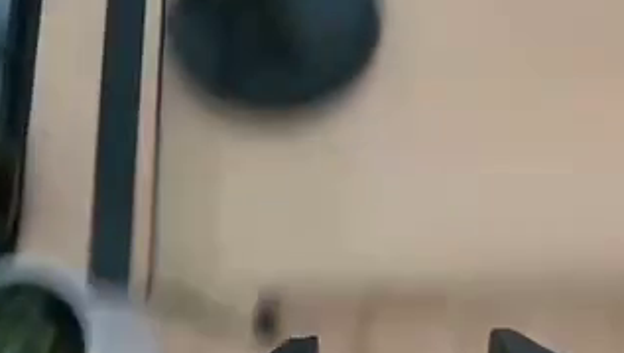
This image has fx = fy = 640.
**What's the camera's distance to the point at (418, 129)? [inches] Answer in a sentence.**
From the viewpoint of this photo, the point at (418, 129) is 7.8 inches away.

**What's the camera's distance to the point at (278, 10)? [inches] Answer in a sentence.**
From the viewpoint of this photo, the point at (278, 10) is 7.7 inches away.

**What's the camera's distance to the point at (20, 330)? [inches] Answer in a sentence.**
From the viewpoint of this photo, the point at (20, 330) is 10.4 inches away.

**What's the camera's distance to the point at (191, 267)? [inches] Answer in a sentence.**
From the viewpoint of this photo, the point at (191, 267) is 7.8 inches away.

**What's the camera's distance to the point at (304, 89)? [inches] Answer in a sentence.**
From the viewpoint of this photo, the point at (304, 89) is 7.8 inches away.

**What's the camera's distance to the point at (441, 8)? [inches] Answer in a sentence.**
From the viewpoint of this photo, the point at (441, 8) is 8.3 inches away.

